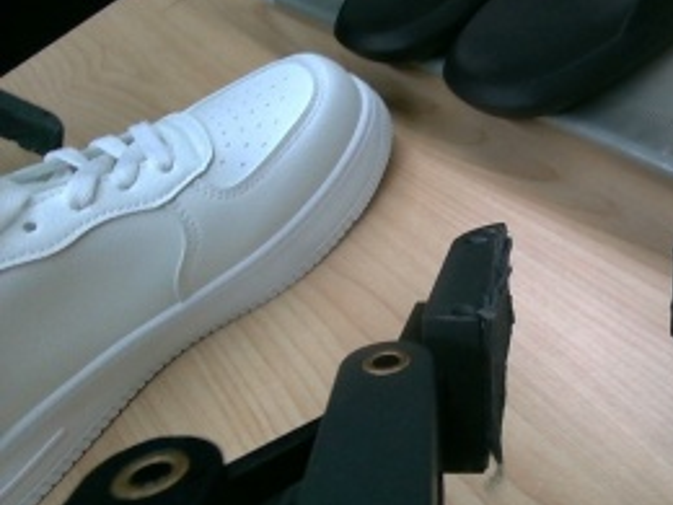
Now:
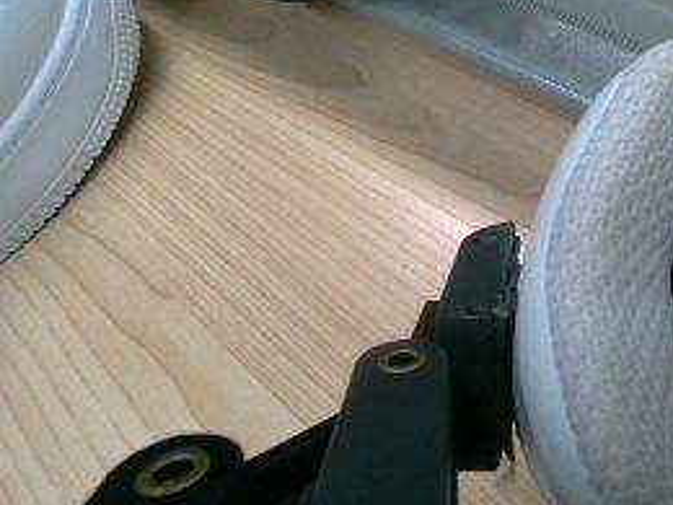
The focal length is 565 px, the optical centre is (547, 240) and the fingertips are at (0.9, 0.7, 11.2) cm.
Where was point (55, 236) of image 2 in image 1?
[321, 277]
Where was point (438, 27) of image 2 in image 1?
[621, 142]
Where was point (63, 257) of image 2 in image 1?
[328, 292]
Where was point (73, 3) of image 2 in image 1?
[364, 115]
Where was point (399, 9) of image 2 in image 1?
[590, 128]
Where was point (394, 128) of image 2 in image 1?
[585, 211]
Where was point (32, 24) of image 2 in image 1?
[342, 128]
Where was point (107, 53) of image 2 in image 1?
[376, 148]
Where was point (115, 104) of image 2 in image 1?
[372, 184]
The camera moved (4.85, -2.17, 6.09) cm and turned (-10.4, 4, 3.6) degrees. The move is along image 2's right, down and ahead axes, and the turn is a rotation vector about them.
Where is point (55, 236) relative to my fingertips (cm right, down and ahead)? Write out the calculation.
Same point in image 1: (321, 277)
Lens distortion: small
With the camera's turn undone = (321, 277) rotated by (10.4, -4, -3.6) degrees = (273, 190)
Disparity in x = 273 - 55 = 218 px
Pixels from centre = 273 - 547 = -274 px
Depth = (focal length * move right - pixels from centre * move ahead) / disparity = (565 * 4.85 - (-274) * 6.09) / 218 = (2740.25 - (-1668.66)) / 218 = 4408.91 / 218 = 20.2 cm
Right of the camera ~ -17.8 cm
Down from the camera ~ -0.1 cm
Offset = (right, down, depth) - fingertips = (-17.8, -0.1, 20.2) - (0.9, 0.7, 11.2) = (-18.7, -0.8, 9.0) cm
If I closed now, would that point be between the fingertips? no
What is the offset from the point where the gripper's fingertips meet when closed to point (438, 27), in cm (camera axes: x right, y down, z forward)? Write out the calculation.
Same point in image 1: (621, 142)
Lens distortion: small
With the camera's turn undone = (621, 142) rotated by (10.4, -4, -3.6) degrees = (574, 29)
Disparity in x = 574 - 438 = 136 px
Pixels from centre = 574 - 547 = 27 px
Depth = (focal length * move right - pixels from centre * move ahead) / disparity = (565 * 4.85 - 27 * 6.09) / 136 = (2740.25 - 164.43) / 136 = 2575.82 / 136 = 18.9 cm
Right of the camera = (x - centre x) * depth / focal length = (438 - 547) * 18.9 / 565 = -3.6 cm
Down from the camera = (y - centre y) * depth / focal length = (27 - 240) * 18.9 / 565 = -7.1 cm
Offset = (right, down, depth) - fingertips = (-3.6, -7.1, 18.9) - (0.9, 0.7, 11.2) = (-4.5, -7.8, 7.7) cm
If I closed now, would that point be between the fingertips? no
